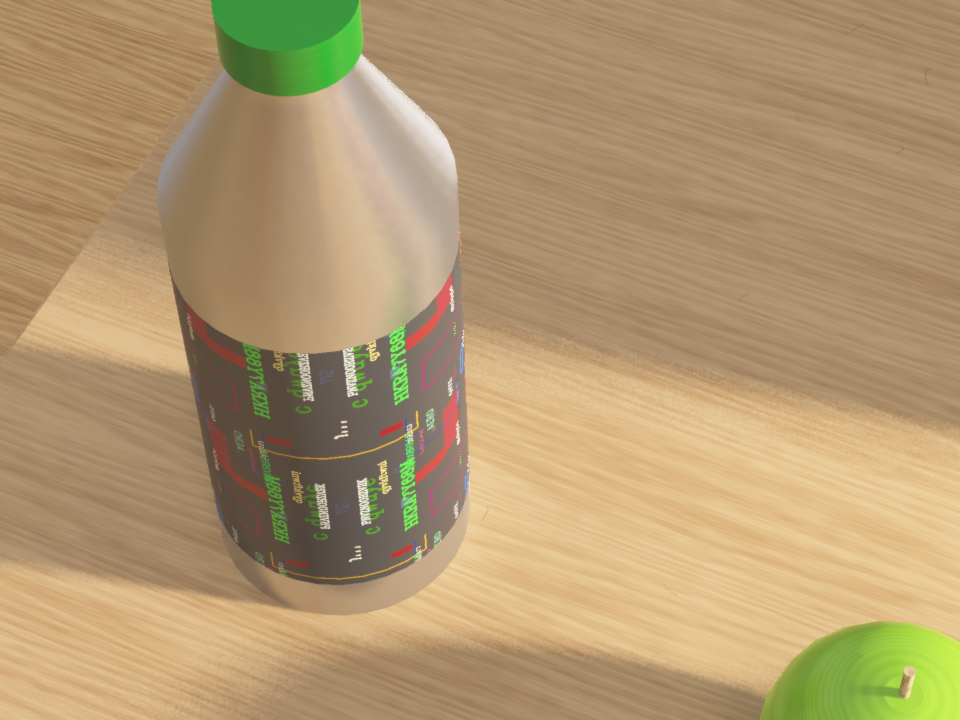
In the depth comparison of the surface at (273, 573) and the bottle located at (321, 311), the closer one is the bottle located at (321, 311).
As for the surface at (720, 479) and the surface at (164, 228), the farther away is the surface at (720, 479).
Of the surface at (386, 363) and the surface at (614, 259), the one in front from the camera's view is the surface at (386, 363).
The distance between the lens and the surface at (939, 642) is 53.8 cm.
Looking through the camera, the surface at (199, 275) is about 50.8 cm away.
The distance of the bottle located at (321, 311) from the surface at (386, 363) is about 2.8 cm.
